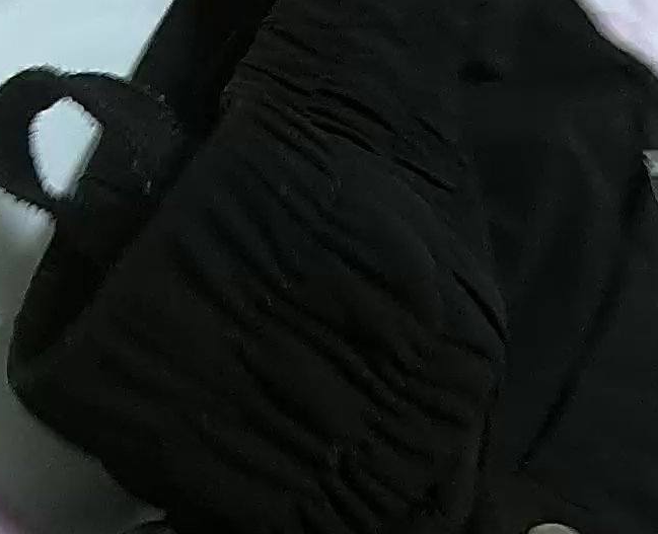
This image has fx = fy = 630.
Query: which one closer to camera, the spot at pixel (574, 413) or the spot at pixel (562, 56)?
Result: The spot at pixel (574, 413).
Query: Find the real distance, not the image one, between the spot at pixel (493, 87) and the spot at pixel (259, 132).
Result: 11.9 cm.
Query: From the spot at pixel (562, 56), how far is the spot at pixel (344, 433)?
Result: 17.8 cm.
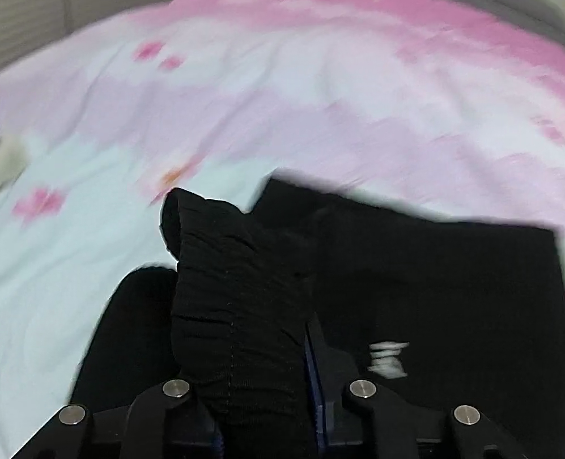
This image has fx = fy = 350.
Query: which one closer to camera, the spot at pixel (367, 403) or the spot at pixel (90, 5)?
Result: The spot at pixel (367, 403).
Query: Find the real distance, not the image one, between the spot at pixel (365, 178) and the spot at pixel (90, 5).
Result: 158.1 cm.
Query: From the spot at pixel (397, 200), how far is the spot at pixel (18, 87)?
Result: 53.3 cm.
